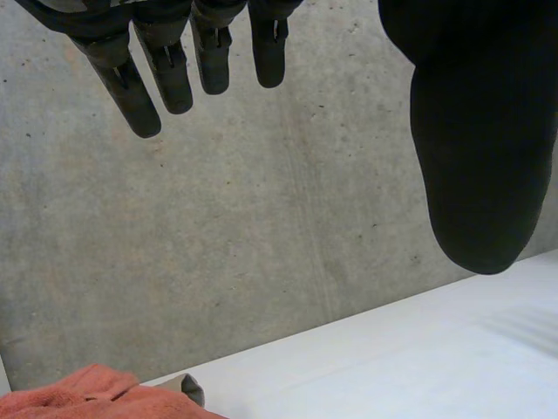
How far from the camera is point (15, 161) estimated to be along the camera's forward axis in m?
0.569

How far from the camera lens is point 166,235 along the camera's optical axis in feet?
2.041

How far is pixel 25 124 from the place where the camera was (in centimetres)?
57.1

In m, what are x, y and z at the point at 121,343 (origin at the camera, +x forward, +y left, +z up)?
(0.610, 0.284, -0.235)

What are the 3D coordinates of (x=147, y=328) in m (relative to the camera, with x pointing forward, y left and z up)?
(0.619, 0.240, -0.211)

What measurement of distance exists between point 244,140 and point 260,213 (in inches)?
5.53

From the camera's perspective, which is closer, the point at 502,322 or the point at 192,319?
the point at 502,322

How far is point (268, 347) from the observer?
64.2 centimetres

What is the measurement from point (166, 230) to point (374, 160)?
434 mm

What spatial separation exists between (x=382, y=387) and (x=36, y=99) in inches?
27.53

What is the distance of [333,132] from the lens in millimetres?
685

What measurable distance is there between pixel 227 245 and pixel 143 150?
23.0cm

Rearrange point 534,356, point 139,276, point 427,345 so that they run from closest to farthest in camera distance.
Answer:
point 534,356 < point 427,345 < point 139,276

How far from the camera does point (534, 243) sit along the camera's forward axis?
0.792m

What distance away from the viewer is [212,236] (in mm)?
640

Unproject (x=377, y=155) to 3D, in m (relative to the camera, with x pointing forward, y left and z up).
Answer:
(0.706, -0.201, 0.117)

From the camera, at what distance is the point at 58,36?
1.898 ft

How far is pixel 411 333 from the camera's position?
0.565 metres

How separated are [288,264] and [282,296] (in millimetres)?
64

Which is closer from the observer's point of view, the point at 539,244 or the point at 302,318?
the point at 302,318

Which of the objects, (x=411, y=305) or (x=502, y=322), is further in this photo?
(x=411, y=305)

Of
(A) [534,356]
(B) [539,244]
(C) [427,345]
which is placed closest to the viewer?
(A) [534,356]

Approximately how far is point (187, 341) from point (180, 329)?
0.027 meters
